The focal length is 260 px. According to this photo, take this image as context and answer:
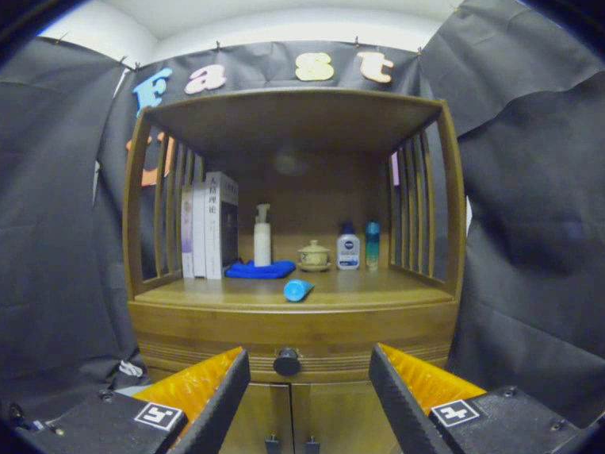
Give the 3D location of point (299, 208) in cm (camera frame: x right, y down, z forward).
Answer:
(-0.9, -6.1, 72.7)

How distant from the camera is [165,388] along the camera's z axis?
7.8 centimetres

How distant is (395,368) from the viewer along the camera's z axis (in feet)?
0.33

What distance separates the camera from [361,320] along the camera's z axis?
0.985ft

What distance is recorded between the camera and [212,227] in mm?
524

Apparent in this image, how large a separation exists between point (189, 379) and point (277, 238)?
2.056 feet

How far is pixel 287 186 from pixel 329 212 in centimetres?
14.9

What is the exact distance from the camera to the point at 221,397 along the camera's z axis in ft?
0.27

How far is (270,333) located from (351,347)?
0.11m

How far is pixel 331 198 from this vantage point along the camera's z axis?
73.2cm

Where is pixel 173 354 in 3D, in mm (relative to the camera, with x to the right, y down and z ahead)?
(-191, 206, 291)

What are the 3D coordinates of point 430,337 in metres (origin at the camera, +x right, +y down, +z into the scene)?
(0.182, 0.176, 0.297)

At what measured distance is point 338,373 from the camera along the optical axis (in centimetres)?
29.0

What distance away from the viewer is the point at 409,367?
0.10m

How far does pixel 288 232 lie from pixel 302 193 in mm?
135

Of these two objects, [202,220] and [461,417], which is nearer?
[461,417]

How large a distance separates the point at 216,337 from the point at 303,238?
45.6 centimetres

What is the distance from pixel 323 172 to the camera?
0.74 meters

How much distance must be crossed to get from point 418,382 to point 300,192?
0.68 meters
